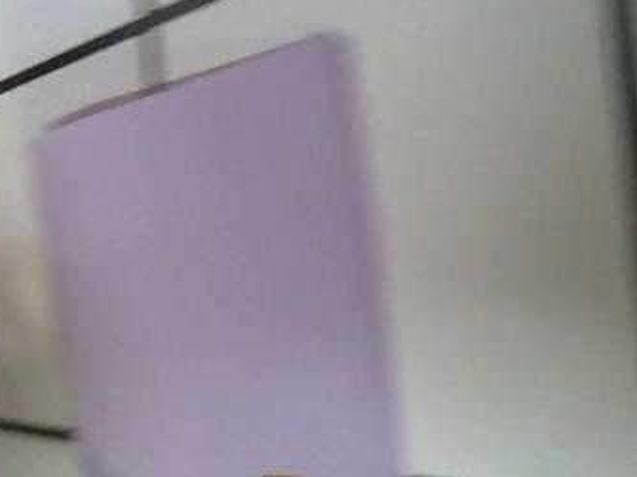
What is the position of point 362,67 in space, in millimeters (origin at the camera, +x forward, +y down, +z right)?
(138, -31, 8)

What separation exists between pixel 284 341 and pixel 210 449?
35 millimetres

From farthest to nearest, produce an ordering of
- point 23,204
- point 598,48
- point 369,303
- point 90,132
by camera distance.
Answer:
point 23,204
point 90,132
point 369,303
point 598,48

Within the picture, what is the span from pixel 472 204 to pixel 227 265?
0.057 metres

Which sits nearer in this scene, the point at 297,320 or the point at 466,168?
the point at 466,168

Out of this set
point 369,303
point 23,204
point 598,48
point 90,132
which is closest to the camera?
point 598,48

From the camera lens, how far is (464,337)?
129 mm

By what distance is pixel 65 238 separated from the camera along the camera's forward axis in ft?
0.640

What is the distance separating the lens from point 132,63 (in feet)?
0.575

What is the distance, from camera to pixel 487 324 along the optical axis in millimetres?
126

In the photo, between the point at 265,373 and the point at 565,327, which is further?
the point at 265,373

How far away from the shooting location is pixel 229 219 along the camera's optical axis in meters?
0.159

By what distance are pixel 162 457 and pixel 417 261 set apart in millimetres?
85

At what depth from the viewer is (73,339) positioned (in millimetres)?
196

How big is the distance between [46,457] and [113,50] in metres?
0.115

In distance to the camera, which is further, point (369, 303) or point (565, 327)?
point (369, 303)

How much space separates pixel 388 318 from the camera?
5.40 inches

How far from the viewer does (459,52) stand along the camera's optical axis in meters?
0.126

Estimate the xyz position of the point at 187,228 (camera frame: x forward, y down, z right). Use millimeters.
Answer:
(167, -2, -30)

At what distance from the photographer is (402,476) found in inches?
5.41

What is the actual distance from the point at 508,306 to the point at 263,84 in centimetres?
6.5

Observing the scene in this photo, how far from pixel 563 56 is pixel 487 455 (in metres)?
0.065

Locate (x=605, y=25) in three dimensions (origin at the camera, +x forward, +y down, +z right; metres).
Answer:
(0.113, -0.031, 0.041)
